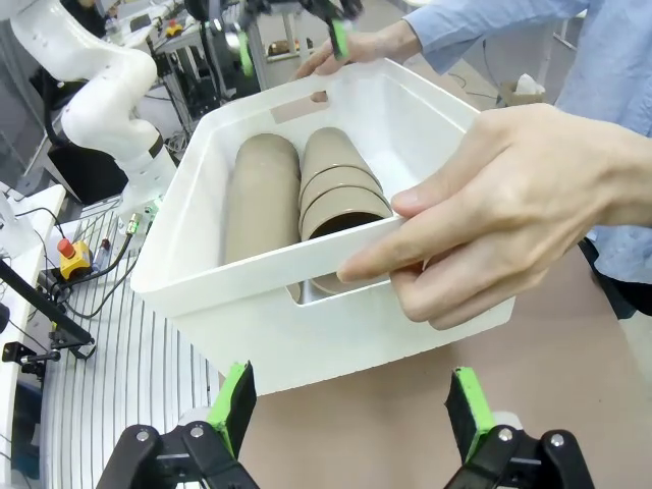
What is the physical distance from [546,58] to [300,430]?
2367 mm

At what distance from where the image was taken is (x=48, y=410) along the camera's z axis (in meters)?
0.59

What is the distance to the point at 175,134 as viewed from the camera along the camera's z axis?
228.4 centimetres

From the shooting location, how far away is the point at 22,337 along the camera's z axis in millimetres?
592

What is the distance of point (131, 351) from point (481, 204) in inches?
28.92

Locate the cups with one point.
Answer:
(341, 194)

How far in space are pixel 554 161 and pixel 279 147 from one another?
1.199 ft

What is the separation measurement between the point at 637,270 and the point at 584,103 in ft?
0.83

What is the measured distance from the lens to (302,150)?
489mm

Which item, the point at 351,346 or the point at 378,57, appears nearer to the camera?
the point at 351,346

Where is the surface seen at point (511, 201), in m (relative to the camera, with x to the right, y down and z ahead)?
(0.069, -0.021, 0.124)

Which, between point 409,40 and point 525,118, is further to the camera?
point 409,40

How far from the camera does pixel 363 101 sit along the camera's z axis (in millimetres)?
468

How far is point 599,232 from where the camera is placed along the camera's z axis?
0.46 metres

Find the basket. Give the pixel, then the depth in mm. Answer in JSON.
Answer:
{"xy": [234, 316], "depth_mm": 199}

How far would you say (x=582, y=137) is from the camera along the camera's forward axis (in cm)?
12.4

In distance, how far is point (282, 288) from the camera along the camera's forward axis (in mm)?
207

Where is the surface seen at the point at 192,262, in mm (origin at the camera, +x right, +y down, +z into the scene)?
(-114, 4, 295)

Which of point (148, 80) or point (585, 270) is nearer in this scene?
point (585, 270)
